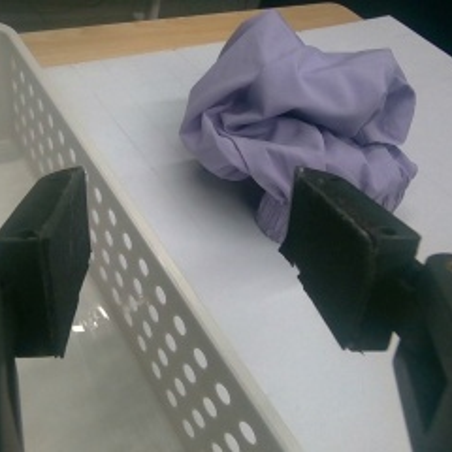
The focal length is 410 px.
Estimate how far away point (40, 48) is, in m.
0.43
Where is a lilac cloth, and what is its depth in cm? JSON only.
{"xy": [292, 106], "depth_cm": 25.1}
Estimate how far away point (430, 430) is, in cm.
6.4
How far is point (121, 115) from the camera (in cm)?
35.2
